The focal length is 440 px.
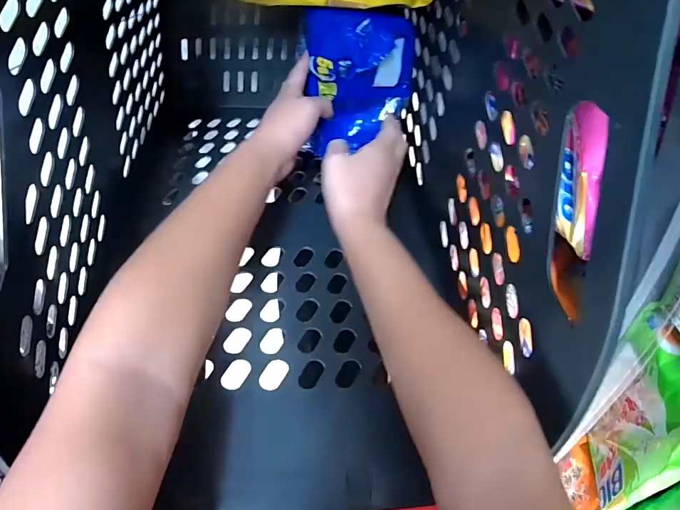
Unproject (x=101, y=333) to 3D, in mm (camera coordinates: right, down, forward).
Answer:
(-127, 40, 207)

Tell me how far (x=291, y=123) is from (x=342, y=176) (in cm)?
6.8

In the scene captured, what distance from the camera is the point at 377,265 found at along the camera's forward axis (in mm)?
346

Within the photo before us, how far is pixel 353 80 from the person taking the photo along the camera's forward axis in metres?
0.449

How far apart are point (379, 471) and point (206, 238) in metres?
0.224

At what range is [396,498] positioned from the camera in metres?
0.310

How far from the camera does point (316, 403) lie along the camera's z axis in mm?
344

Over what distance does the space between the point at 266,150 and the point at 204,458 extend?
26.3 centimetres

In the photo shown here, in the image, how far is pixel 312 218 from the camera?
47.9 cm

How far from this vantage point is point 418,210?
0.506 meters

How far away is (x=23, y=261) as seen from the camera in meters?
0.233

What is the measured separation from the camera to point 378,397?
362 mm

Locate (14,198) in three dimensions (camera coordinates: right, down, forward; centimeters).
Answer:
(-19.8, -4.0, 21.4)

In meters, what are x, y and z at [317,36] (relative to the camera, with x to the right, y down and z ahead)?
(-0.020, -0.230, 0.419)

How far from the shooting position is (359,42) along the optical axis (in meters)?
0.402
